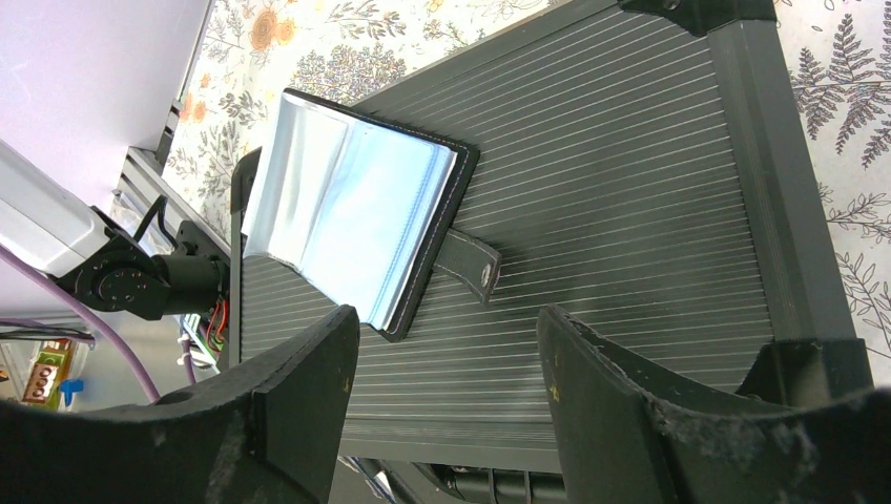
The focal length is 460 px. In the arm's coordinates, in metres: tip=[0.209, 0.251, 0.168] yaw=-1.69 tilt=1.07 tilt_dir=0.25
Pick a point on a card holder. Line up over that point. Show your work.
Card holder: at (347, 215)
Where the gripper would land: (522, 307)
Error right in the picture ~ -0.096 m
Error up in the picture ~ 0.048 m
Picture right, in the arm's axes = (cos(yaw), sin(yaw)) = (cos(-1.69), sin(-1.69)) = (-0.119, -0.993)
Picture up, in the arm's axes = (-sin(yaw), cos(yaw)) = (0.993, -0.119)
Move = error right * picture right + error up * picture up = -0.096 * (-0.119, -0.993) + 0.048 * (0.993, -0.119) = (0.059, 0.090) m
New position = tip + move = (0.209, 0.251) + (0.059, 0.090) = (0.268, 0.341) m
Length of the move = sqrt(0.059**2 + 0.090**2) = 0.108 m
Lined up before moving (within 0.02 m)? 0.108 >= 0.02, so no
